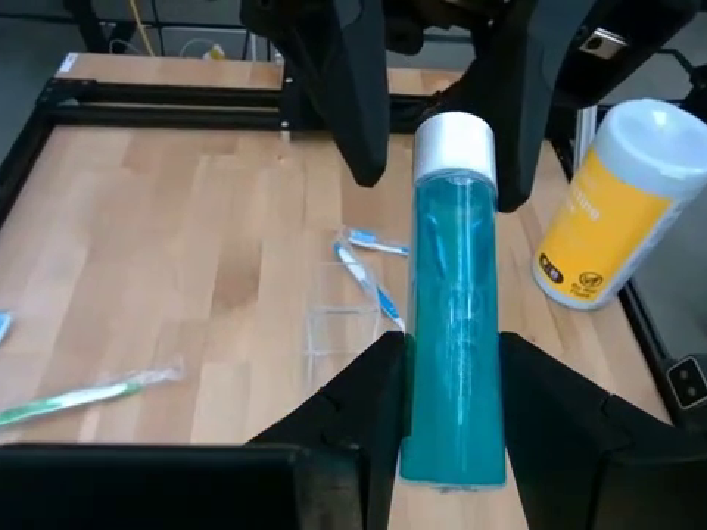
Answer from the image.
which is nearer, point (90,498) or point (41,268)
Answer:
Point (90,498).
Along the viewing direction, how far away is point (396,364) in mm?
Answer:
Point (396,364) sits about 90 millimeters away.
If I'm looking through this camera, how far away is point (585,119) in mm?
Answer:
640 millimeters from the camera.
